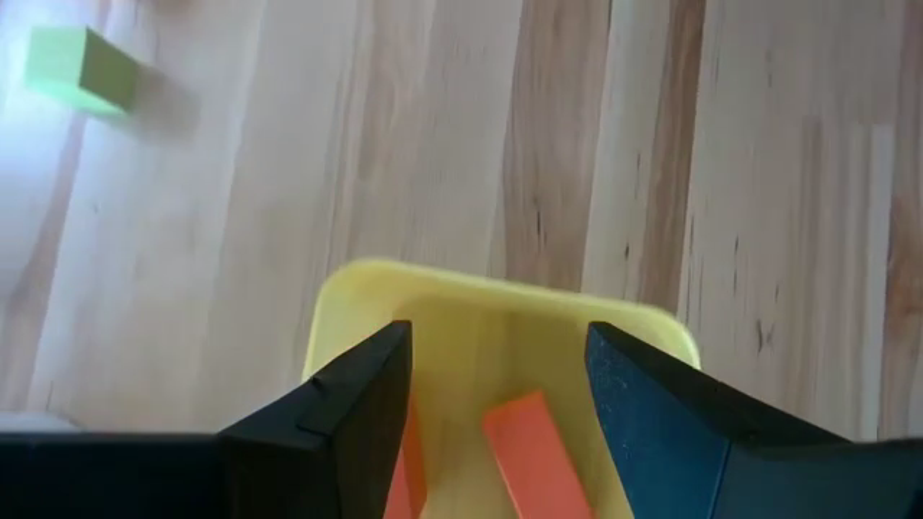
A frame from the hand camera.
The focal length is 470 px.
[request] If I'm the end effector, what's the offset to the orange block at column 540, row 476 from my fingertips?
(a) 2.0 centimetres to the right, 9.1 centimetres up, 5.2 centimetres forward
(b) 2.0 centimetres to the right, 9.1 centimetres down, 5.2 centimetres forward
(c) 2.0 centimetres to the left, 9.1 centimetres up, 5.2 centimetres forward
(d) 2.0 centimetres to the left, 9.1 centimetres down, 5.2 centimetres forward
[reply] b
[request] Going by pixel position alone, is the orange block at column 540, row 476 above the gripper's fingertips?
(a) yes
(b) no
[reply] b
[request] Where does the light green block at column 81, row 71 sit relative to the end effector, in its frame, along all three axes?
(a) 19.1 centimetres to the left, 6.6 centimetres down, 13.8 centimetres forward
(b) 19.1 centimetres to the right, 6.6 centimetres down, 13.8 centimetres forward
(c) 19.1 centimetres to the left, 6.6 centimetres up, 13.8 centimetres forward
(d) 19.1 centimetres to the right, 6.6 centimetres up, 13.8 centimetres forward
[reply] c
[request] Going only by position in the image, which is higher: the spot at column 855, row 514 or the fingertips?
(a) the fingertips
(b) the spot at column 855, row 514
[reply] a
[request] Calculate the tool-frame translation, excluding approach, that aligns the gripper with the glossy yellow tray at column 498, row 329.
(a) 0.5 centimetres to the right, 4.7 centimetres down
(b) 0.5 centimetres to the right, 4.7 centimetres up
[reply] a
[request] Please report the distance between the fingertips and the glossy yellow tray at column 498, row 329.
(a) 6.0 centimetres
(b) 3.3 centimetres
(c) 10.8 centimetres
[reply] c
